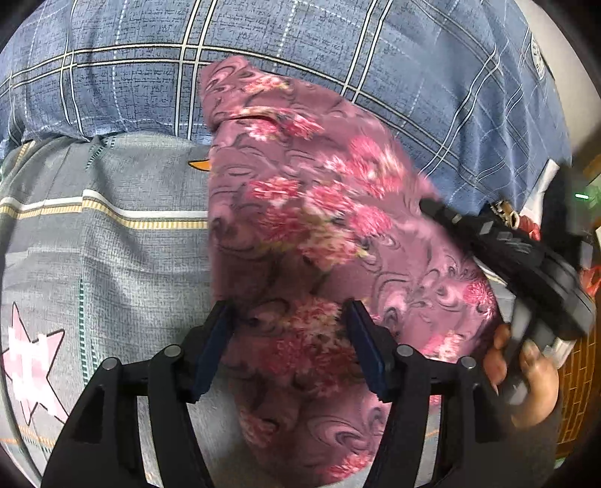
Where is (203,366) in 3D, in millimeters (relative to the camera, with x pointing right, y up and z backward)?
(-31, -43, -69)

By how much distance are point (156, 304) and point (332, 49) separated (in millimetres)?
233

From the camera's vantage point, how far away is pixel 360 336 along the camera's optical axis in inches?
3.54

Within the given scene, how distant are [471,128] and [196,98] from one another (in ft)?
1.046

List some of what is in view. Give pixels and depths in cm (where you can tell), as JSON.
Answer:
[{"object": "blue plaid pillow", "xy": [300, 48], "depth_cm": 14.2}, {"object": "grey patterned bedsheet", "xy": [112, 234], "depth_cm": 11.4}, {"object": "pink floral fabric garment", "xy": [320, 239]}]

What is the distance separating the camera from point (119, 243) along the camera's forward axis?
11.3cm

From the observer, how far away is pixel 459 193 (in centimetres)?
28.6

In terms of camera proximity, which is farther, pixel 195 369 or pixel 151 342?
pixel 151 342

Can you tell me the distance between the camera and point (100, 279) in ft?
0.328

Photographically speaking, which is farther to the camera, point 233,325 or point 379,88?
point 379,88

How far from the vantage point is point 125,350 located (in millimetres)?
90

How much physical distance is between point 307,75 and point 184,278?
7.45 inches

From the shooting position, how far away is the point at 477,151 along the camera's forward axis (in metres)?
0.224

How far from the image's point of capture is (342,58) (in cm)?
15.1

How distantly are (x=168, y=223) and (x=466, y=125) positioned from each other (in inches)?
13.16

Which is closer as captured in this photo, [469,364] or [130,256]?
[469,364]

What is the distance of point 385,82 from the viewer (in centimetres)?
16.9

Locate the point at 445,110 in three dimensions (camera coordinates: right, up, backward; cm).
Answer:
(17.9, 15.6, -18.7)
